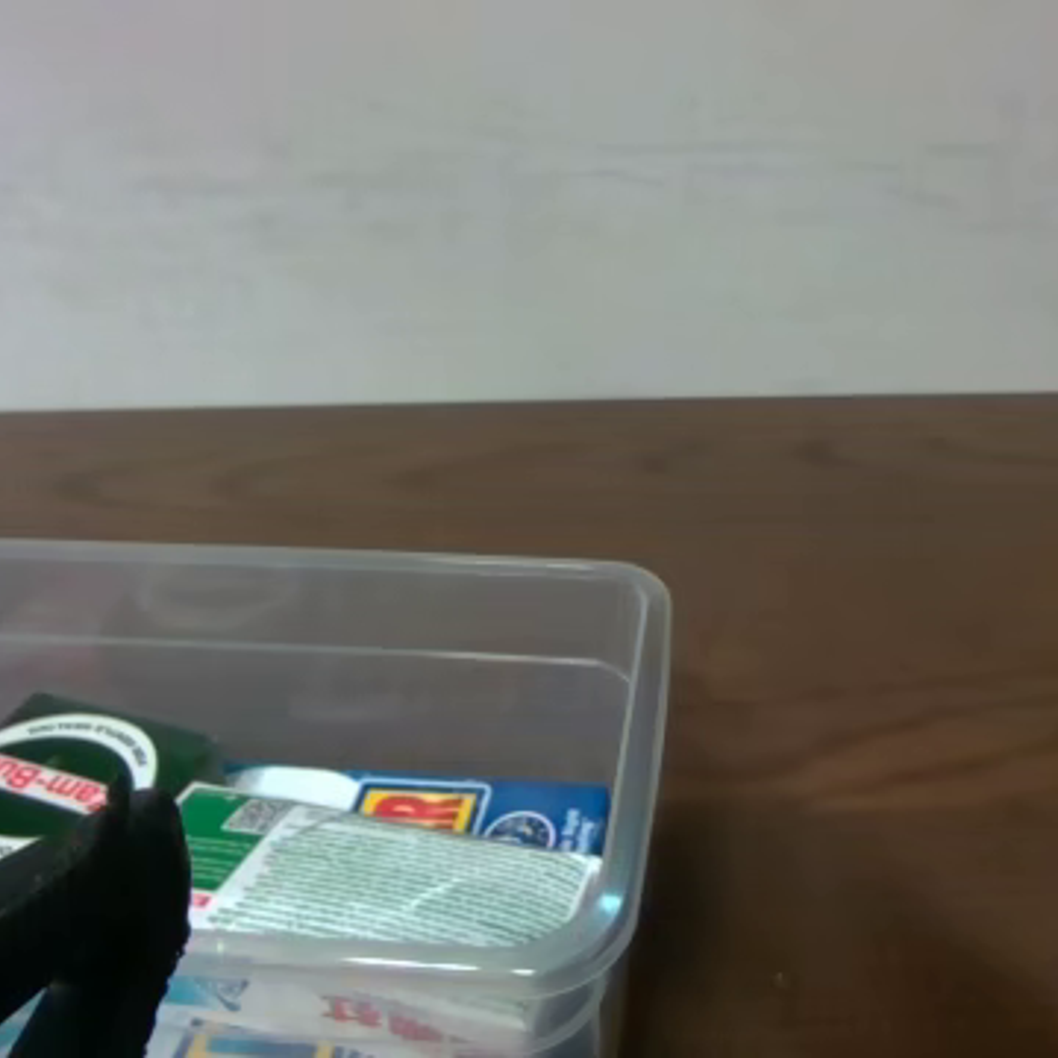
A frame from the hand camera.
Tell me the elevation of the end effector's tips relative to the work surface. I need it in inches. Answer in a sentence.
The fingertips are 6.6 inches off the work surface.

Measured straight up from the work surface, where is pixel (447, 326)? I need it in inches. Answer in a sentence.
Pixel (447, 326) is 2.0 inches above the work surface.

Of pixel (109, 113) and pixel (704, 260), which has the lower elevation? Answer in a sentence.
Of pixel (109, 113) and pixel (704, 260), pixel (704, 260) is lower.

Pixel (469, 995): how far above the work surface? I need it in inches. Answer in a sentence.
Relative to the work surface, the height of pixel (469, 995) is 2.9 inches.

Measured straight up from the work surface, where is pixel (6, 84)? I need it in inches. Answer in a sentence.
Measured up from the work surface, pixel (6, 84) is at 7.7 inches.

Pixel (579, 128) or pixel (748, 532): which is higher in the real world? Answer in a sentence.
The one that's higher is pixel (579, 128).

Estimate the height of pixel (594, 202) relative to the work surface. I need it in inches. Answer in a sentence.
Pixel (594, 202) is 4.9 inches above the work surface.

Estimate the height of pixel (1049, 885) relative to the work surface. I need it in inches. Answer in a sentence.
Measured up from the work surface, pixel (1049, 885) is at 0.0 inches.

